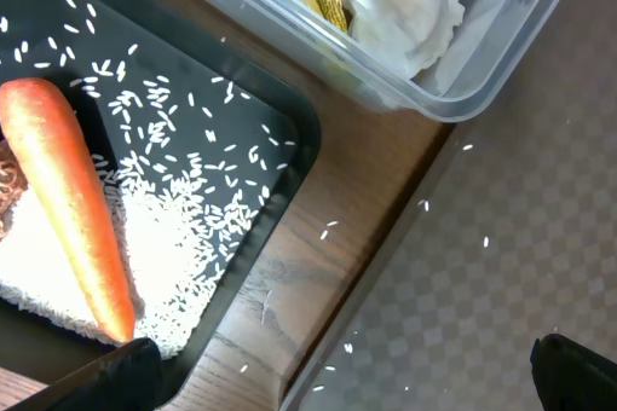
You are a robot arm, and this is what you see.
Operator check: the carrot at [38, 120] left or right of TCP?
Answer:
left
Distance from the jaw tips to the carrot along the approach axis (centimetres)? Just the number.
Answer:
11
Tool tip moves 10 centimetres along its heading. Still short of the black tray at [11, 337] afterwards? Write 1 for yes and 0 for no.
Answer:
0
what sideways move puts the gripper in line with the black tray at [11, 337] (centimetres)? Just the number. Positive means right.
Answer:
-18
